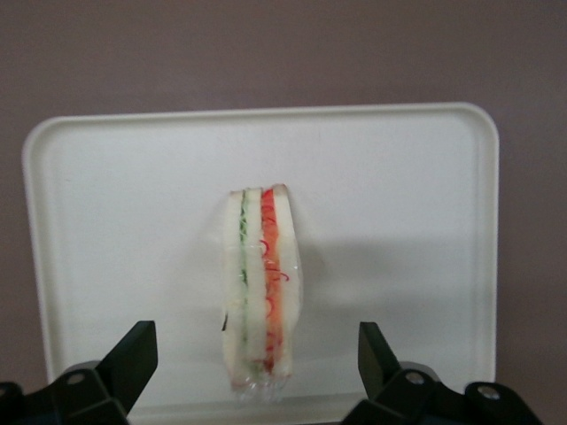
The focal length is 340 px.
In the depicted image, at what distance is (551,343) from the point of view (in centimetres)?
30.5

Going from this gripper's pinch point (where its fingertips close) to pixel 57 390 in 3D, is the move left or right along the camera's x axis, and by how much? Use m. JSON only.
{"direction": "left", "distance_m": 0.054}

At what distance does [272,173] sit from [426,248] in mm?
146

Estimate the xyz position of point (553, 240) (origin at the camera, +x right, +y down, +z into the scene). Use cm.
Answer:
(23.3, 2.0, 29.7)

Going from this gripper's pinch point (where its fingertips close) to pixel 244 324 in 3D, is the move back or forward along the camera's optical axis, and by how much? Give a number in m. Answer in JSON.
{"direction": "forward", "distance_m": 0.043}

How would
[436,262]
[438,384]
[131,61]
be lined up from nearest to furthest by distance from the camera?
1. [438,384]
2. [131,61]
3. [436,262]

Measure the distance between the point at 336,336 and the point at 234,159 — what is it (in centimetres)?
17.3

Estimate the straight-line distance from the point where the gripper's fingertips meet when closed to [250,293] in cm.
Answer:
5.5

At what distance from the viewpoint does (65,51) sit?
269 millimetres

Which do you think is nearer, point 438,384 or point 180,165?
point 438,384

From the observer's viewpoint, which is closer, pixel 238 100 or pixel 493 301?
pixel 238 100

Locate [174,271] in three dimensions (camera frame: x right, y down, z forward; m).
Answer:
(-0.093, 0.045, 0.286)

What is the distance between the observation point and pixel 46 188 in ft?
0.90

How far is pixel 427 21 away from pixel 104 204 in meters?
0.30

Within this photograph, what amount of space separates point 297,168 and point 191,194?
0.09 metres

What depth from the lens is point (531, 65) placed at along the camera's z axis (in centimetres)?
28.4

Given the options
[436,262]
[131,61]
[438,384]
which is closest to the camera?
[438,384]

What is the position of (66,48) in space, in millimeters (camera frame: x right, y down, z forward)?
(-173, -133, 269)

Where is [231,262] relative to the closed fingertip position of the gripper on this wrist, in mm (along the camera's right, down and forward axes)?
(-25, -22, 70)

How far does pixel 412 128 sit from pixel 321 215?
4.10 inches

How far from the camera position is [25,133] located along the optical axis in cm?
27.3

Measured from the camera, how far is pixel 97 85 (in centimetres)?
27.2

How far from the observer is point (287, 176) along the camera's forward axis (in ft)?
0.93

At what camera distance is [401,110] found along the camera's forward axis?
0.28 metres

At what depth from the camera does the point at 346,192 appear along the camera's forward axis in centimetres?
28.6

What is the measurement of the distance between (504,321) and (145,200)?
327 mm
